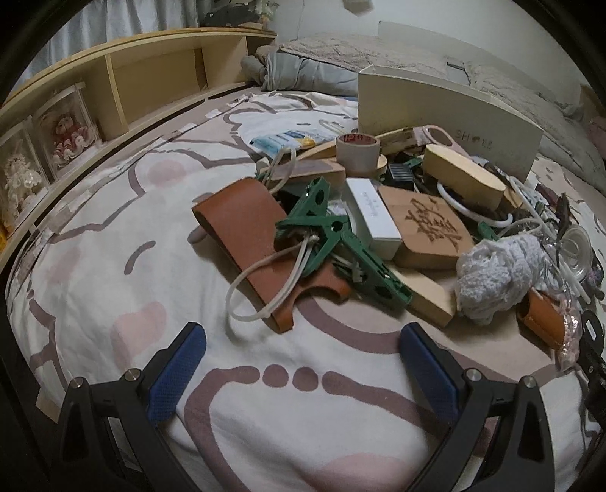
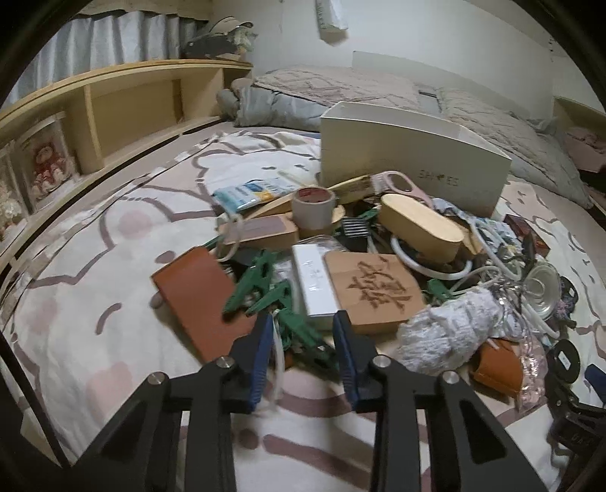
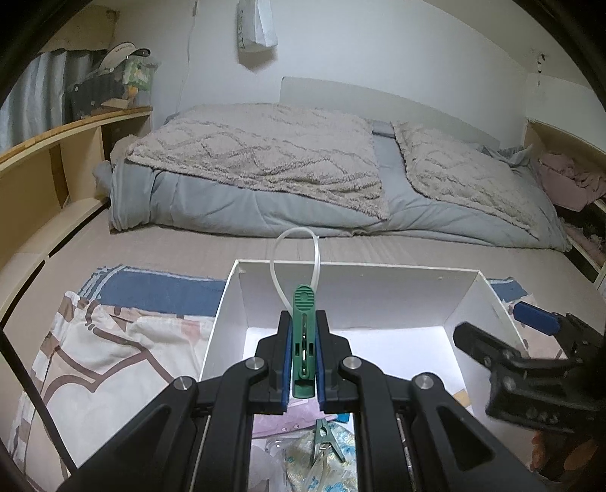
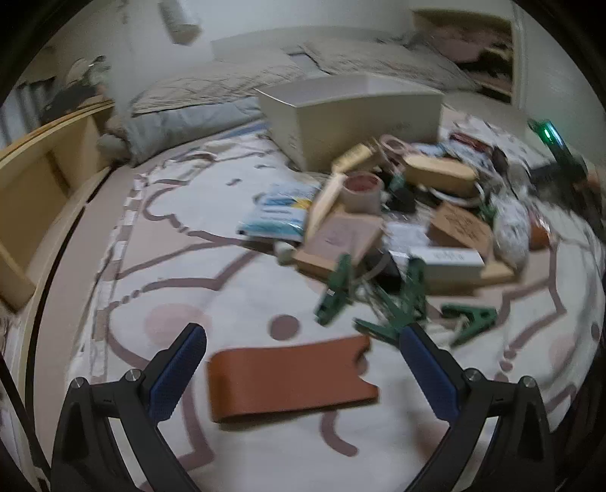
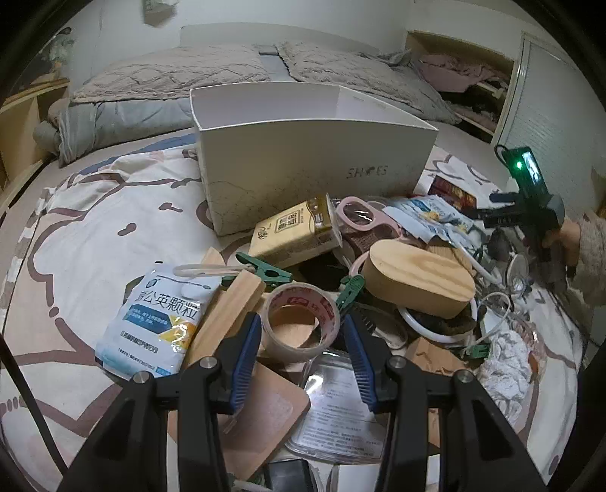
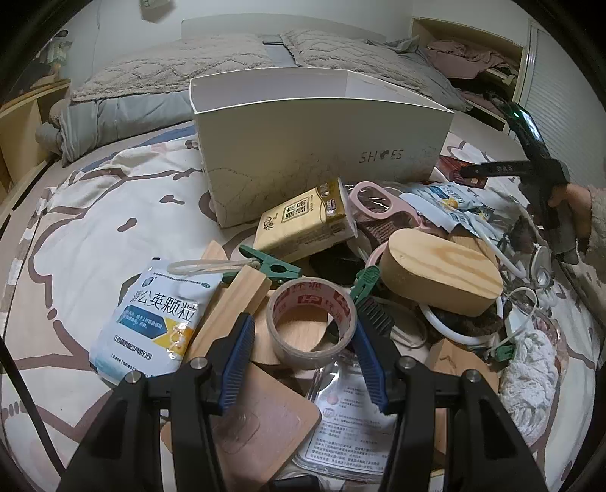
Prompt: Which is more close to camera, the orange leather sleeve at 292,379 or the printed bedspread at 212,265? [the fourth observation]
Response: orange leather sleeve

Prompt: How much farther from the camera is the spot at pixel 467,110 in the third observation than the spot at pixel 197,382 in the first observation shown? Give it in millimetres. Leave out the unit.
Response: 633

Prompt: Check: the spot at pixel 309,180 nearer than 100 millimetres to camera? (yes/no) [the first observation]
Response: No.

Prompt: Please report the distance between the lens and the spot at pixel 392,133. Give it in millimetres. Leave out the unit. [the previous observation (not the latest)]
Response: 217

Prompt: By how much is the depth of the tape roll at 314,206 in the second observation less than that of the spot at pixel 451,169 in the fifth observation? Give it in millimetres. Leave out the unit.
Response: 230

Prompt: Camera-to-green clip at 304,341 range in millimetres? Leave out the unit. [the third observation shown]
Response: 97

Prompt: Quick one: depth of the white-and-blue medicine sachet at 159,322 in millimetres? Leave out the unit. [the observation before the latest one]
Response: 124

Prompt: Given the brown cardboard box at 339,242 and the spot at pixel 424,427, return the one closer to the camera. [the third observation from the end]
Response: spot at pixel 424,427

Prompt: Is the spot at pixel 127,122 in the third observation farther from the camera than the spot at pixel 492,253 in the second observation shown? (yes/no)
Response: Yes.

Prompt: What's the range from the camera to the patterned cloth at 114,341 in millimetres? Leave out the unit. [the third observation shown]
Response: 220

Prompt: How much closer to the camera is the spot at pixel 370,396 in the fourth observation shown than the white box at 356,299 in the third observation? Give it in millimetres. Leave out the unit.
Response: 150

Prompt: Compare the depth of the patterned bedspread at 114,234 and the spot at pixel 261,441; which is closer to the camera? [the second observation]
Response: spot at pixel 261,441

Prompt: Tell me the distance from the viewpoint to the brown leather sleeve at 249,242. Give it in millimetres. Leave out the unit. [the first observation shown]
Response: 130

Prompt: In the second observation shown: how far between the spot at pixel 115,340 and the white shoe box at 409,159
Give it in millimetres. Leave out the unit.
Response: 379

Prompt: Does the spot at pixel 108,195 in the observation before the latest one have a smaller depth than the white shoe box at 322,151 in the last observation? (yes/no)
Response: No.

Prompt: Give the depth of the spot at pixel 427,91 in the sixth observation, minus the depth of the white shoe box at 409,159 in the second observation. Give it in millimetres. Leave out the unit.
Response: 499

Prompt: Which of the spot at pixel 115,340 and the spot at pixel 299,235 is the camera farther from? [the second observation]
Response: spot at pixel 299,235

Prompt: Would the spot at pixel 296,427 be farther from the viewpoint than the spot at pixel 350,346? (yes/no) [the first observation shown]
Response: No.

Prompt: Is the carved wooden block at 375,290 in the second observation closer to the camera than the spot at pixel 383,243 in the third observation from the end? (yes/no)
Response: Yes.

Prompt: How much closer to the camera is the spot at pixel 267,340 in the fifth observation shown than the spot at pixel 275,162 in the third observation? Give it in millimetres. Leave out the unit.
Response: 392

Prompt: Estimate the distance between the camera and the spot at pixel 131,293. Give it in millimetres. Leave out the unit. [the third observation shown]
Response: 306

